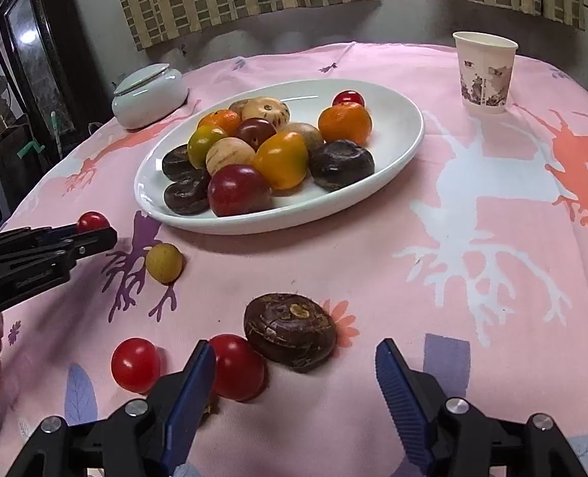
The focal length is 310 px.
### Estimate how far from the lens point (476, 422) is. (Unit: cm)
6.0 centimetres.

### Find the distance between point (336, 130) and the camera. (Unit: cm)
24.2 centimetres.

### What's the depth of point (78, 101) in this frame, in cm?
110.7 centimetres.

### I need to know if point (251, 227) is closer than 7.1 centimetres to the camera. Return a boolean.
False

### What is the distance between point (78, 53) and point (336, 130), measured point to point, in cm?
152.1 centimetres.

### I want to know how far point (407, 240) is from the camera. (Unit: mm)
181 millimetres.

